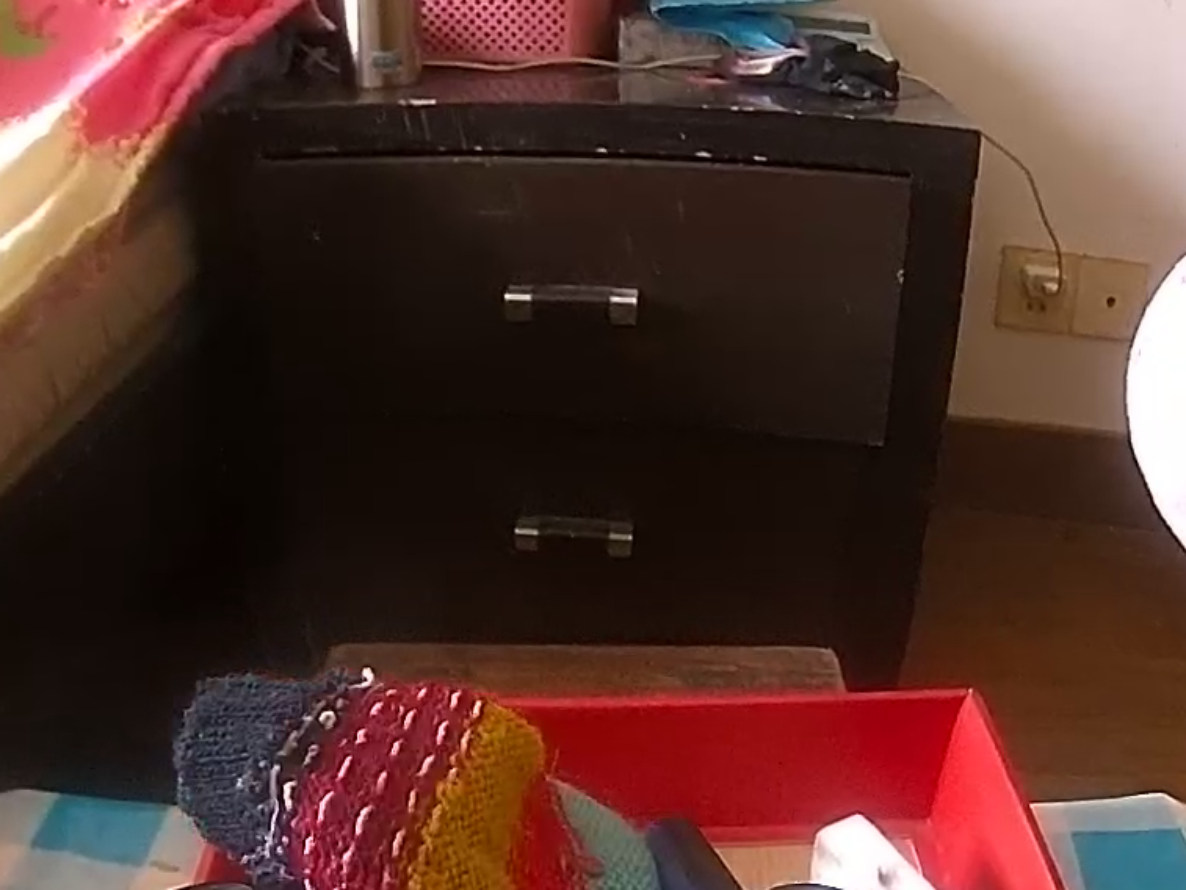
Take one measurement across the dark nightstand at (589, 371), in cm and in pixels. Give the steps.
Physical size: about 52.2 cm
Edge pixels: (227, 359), (948, 384)
Size in the image = sqrt((948 - 227)^2 + (384 - 359)^2) = 721 px
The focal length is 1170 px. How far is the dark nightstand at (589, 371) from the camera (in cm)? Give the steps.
Depth = focal length * physical size / size in the image = 1170 * 52.2 / 721 = 84.7 cm
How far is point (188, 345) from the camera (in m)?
0.82
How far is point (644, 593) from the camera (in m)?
0.90
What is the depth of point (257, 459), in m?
0.89
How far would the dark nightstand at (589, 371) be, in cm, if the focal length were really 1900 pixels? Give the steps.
Depth = focal length * physical size / size in the image = 1900 * 52.2 / 721 = 137.6 cm
